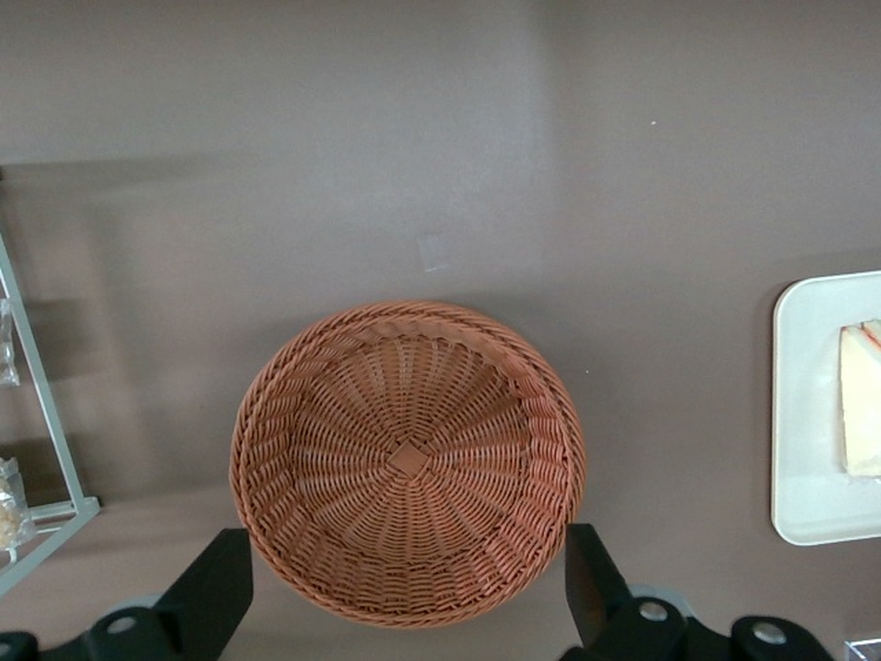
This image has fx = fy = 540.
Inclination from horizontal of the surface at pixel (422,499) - 2°
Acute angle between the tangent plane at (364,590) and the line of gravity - 30°
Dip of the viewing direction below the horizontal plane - 80°
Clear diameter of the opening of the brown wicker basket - 27 cm
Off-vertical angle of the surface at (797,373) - 89°
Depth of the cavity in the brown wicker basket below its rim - 5 cm
